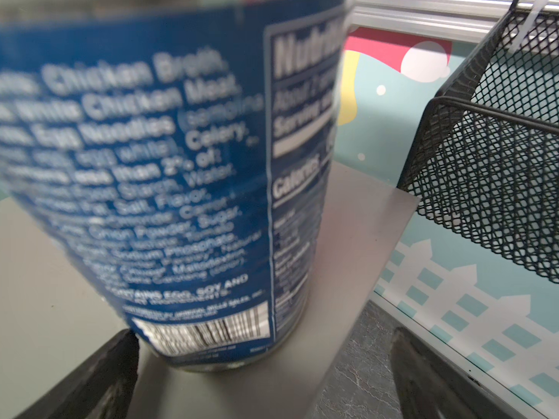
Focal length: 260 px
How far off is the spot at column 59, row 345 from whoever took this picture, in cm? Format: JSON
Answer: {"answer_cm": 10.2}
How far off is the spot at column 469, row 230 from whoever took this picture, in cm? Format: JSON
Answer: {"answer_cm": 17.5}
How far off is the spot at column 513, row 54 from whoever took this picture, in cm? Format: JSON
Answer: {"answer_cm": 22.1}
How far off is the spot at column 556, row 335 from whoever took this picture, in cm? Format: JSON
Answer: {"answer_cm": 34.9}
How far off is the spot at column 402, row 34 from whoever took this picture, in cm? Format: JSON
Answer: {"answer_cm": 29.3}
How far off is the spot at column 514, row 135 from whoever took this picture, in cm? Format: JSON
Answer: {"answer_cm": 12.8}
